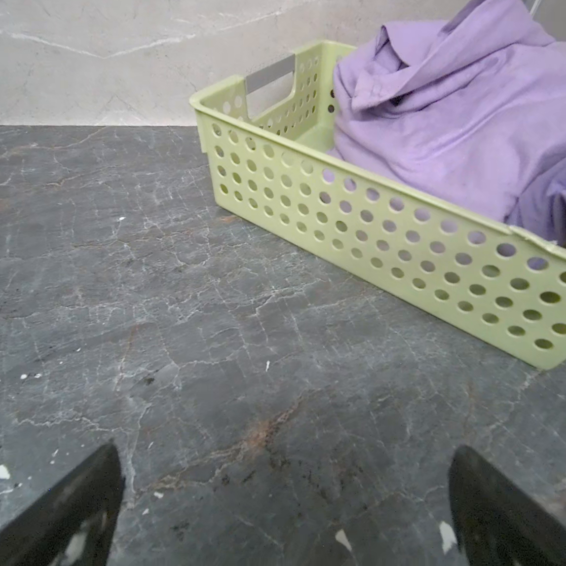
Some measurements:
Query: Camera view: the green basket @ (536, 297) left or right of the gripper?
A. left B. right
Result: B. right
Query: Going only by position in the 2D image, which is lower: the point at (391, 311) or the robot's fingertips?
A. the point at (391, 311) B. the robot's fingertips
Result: B. the robot's fingertips
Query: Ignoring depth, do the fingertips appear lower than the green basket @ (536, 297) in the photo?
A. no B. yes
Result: B. yes
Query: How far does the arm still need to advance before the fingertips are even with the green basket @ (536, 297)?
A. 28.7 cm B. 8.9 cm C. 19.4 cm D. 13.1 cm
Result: B. 8.9 cm
